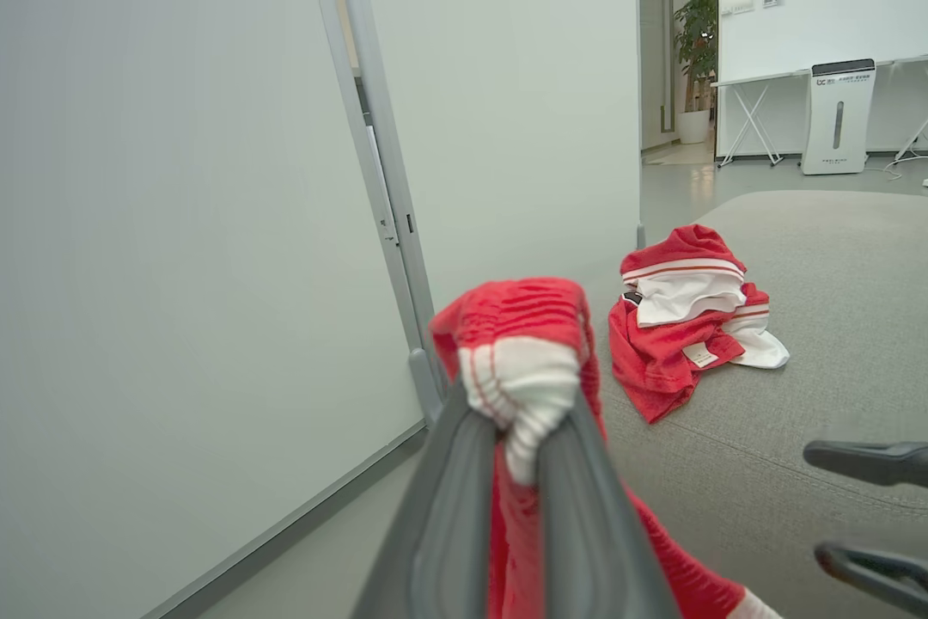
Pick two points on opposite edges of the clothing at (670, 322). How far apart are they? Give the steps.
Real span ~ 18.1 cm
Edge pixels: (610, 349), (754, 286)
Span in the image = sqrt((754 - 610)**2 + (349 - 286)**2) = 157 px
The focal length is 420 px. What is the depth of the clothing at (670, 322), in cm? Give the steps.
Distance = focal length * real span / span in the image = 420 * 18.1 / 157 = 48.4 cm
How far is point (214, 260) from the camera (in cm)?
56.7
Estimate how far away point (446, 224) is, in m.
0.85
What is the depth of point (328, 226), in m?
0.68
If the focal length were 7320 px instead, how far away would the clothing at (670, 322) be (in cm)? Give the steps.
Distance = focal length * real span / span in the image = 7320 * 18.1 / 157 = 843.9 cm
